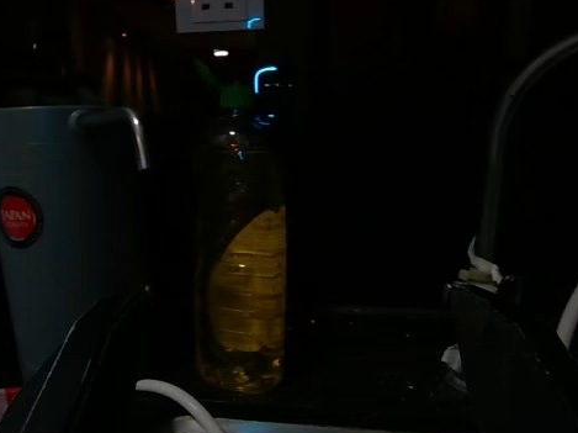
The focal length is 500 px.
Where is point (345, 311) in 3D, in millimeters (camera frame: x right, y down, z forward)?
(55, 92, 492)

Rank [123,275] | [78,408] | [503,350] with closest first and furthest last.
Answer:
[78,408]
[503,350]
[123,275]

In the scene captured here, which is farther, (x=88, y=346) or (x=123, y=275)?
(x=123, y=275)

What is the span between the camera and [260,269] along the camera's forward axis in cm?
43.6

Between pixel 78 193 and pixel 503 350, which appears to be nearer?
pixel 503 350

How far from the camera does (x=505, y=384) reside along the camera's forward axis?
0.279 feet

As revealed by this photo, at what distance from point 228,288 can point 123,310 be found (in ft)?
1.187

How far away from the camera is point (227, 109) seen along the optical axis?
0.417 metres

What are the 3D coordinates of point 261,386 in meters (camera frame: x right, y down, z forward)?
(-0.025, 0.152, 0.444)

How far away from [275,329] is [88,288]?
165 millimetres

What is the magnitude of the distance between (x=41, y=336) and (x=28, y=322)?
0.052 ft

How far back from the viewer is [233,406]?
1.407 feet

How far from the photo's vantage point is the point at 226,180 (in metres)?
0.424

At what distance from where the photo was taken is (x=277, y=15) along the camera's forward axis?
45.5 centimetres

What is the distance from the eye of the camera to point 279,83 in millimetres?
466

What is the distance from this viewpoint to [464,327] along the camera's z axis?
104 millimetres

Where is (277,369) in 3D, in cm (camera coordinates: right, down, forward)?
(-1.1, 13.8, 45.3)

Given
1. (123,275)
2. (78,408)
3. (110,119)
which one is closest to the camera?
(78,408)

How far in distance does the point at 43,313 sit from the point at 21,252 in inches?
2.11

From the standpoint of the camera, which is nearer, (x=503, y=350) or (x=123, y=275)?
(x=503, y=350)

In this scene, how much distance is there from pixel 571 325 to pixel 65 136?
1.300 ft

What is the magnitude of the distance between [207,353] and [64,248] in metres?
0.164

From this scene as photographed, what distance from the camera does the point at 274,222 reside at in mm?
430
